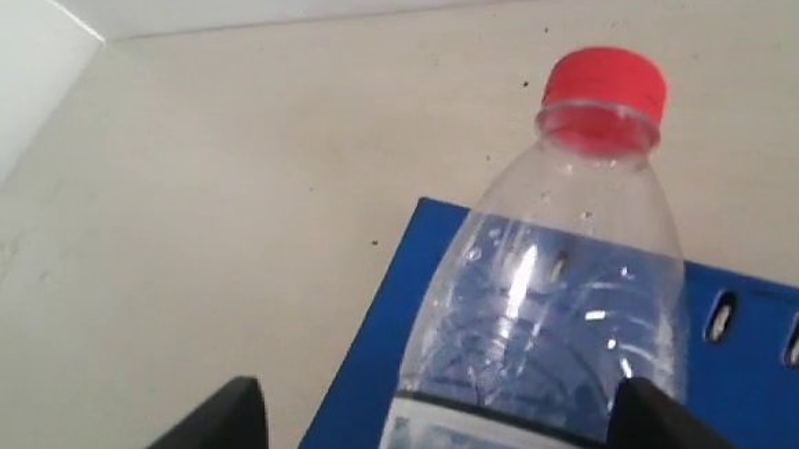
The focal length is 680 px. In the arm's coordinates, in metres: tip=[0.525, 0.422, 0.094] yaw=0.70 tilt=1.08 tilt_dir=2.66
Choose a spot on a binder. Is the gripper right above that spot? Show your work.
Binder: pixel (785, 358)
Where the gripper would land: (456, 436)
Error right in the picture ≈ 0.050 m
Error up in the picture ≈ 0.026 m
Picture right, in the arm's axes = (cos(yaw), sin(yaw)) = (cos(0.70), sin(0.70)) = (0.765, 0.644)
Picture up, in the arm's axes = (-sin(yaw), cos(yaw)) = (-0.644, 0.765)
Move = error right * picture right + error up * picture up = 0.050 * (0.765, 0.644) + 0.026 * (-0.644, 0.765) = (0.022, 0.052) m
Goal = tip + move = (0.525, 0.422) + (0.022, 0.052) = (0.547, 0.474) m
Length of the move = sqrt(0.022^2 + 0.052^2) = 0.056 m
Lined up (within 0.02 m)? 0.056 >= 0.02, so no
